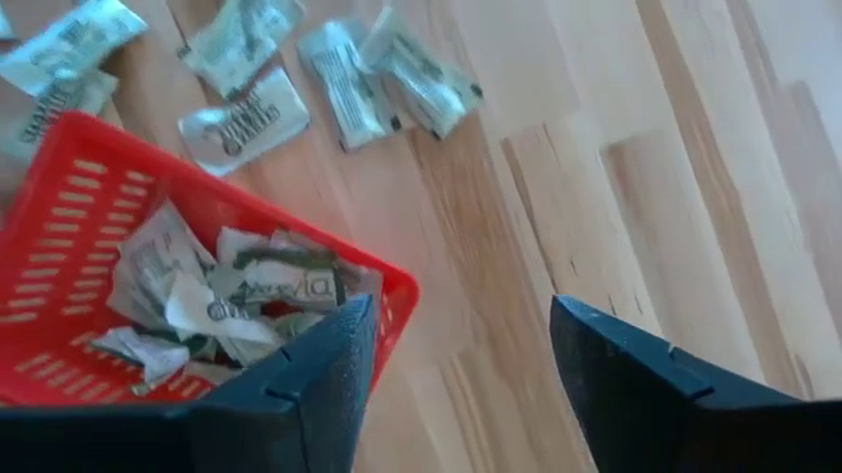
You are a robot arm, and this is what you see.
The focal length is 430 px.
After a quarter turn to the right, which edge would the red perforated plastic basket near x=100, y=176 be closer to, the top or bottom? top
To measure how far the packet near x=363, y=111 is from the gripper, holding the tape's zero end at the gripper, which way would the tape run as seen from the camera, left or right? left
